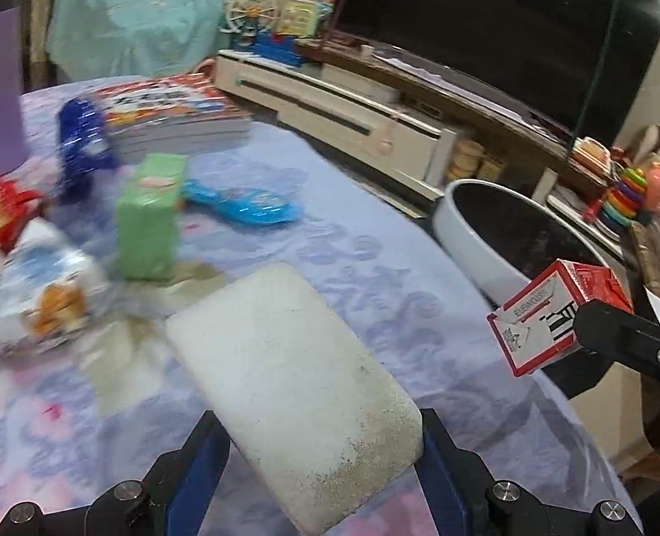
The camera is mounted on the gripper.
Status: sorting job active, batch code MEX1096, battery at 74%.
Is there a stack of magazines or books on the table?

Yes, near the back.

Depth of the blue wrapper at (248, 205) from the viewer? Tell me briefly.

26.3 cm or so.

how far away is the snack bag at (29, 296) from the red packet at (0, 214)
Tell me briefly.

Estimated: 7.0 cm.

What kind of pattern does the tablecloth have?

A floral pattern

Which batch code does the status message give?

The batch code is MEX1096.

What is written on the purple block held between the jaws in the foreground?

That block is off-white, with no visible writing.

Give me the depth of pixel (491, 455). Tell me briefly.

Approximately 17.1 cm.

